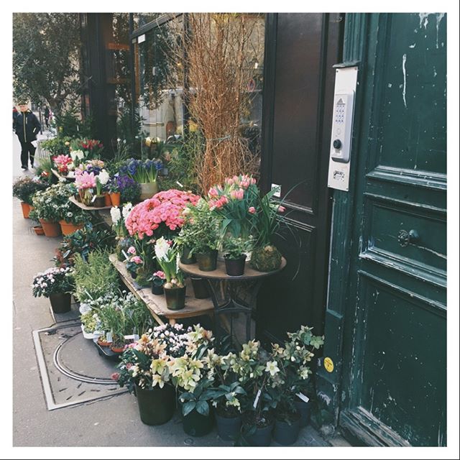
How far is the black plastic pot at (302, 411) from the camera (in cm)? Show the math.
Opposite edges: (303, 400), (302, 428)
Actual span ≈ 16.7 cm
Span in the image = sqrt((303 - 302)^2 + (428 - 400)^2) = 28 px
Focal length ≈ 510 px
Distance = focal length * actual span / span in the image = 510 * 16.7 / 28 = 304.2 cm
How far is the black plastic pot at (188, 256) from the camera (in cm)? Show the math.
Opposite edges: (187, 246), (187, 264)
Actual span ≈ 12.3 cm
Span in the image = 264 - 246 = 18 px
Distance = focal length * actual span / span in the image = 510 * 12.3 / 18 = 348.5 cm
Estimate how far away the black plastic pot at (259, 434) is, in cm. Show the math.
Opposite edges: (245, 435), (272, 435)
Actual span ≈ 15.5 cm
Span in the image = 272 - 245 = 27 px
Distance = focal length * actual span / span in the image = 510 * 15.5 / 27 = 292.8 cm
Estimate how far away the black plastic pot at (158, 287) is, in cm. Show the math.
Opposite edges: (157, 279), (157, 295)
Actual span ≈ 12.3 cm
Span in the image = 295 - 279 = 16 px
Distance = focal length * actual span / span in the image = 510 * 12.3 / 16 = 392.1 cm
